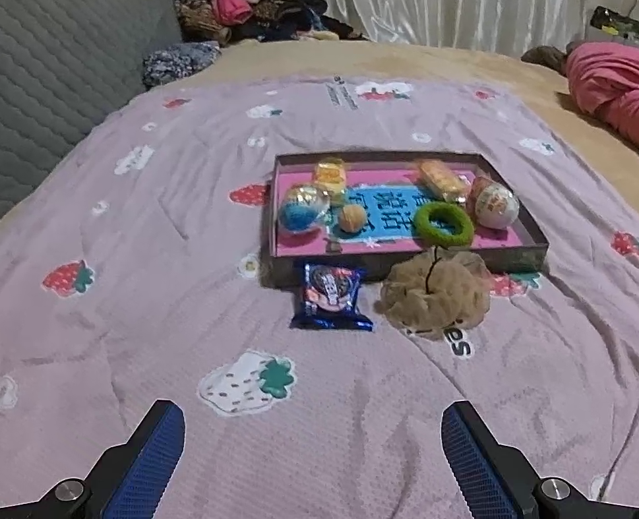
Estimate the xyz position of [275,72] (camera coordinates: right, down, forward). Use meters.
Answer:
(-0.129, -0.558, 1.116)

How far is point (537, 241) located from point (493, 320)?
0.142m

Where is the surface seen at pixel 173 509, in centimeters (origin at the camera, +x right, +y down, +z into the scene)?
(-9.6, 16.1, 21.7)

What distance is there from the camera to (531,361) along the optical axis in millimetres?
304

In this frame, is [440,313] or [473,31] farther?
[473,31]

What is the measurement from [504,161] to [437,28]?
7.557 ft

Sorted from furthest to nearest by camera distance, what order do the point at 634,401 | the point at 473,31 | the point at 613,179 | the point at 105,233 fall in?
1. the point at 473,31
2. the point at 613,179
3. the point at 105,233
4. the point at 634,401

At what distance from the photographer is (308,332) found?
0.351m

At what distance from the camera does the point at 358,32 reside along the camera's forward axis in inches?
84.07

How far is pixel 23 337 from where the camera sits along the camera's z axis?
32.0 centimetres

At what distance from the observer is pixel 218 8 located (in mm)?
1559

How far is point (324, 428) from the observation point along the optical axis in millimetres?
270

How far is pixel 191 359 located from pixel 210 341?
2.5 cm

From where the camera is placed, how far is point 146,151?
65.1cm

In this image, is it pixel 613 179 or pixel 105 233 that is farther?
pixel 613 179

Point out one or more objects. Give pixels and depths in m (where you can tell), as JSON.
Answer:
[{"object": "blue packet", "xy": [332, 296], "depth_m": 0.363}, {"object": "purple blanket", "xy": [324, 473], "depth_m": 0.242}, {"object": "tray", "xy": [512, 255], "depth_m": 0.404}, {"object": "green ring", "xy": [444, 223]}, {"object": "tan scrunchie", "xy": [434, 295], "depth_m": 0.340}]

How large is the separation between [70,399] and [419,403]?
28.2 centimetres

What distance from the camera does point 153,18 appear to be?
48.59 inches
